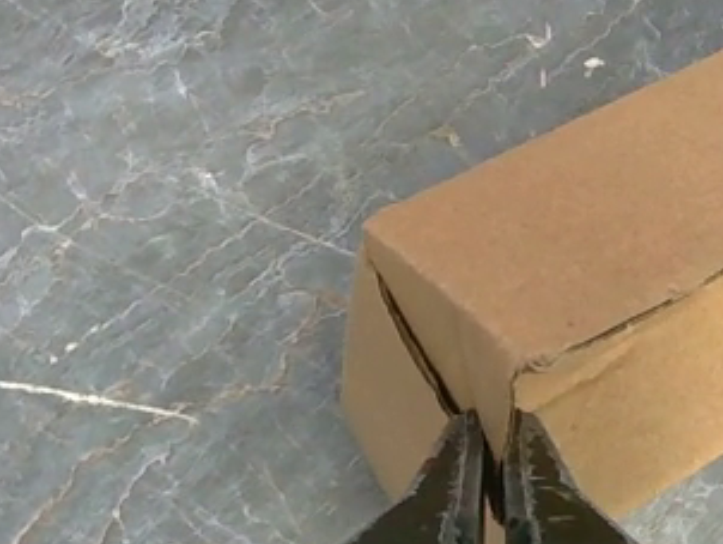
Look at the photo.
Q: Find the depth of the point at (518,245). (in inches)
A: 6.4 inches
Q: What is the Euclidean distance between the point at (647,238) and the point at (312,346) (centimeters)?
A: 19.8 centimeters
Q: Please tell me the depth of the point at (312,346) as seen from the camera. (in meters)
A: 0.341 meters
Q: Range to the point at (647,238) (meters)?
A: 0.157 meters
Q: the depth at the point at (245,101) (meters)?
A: 0.373 meters
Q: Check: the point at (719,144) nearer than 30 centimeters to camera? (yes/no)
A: yes
